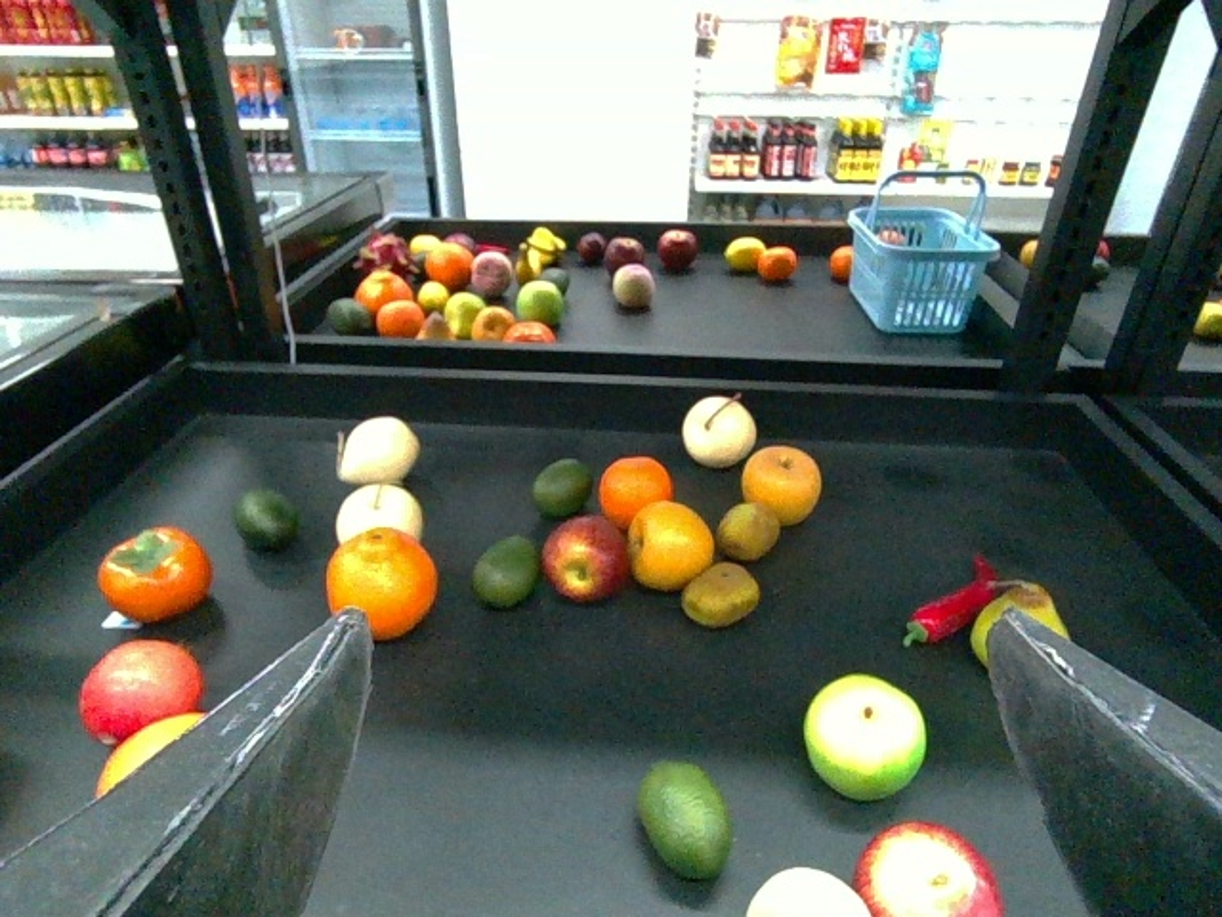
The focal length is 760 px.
[request] Tell me the distance between the camera and the avocado. (in centimetres) Just the number.
[reply] 49
[request] Tell me the distance between the camera and the blue basket. (in centimetres) Just the number.
[reply] 132
[request] Tell me the distance between the camera and the green apple. (in centimetres) Just the number.
[reply] 53
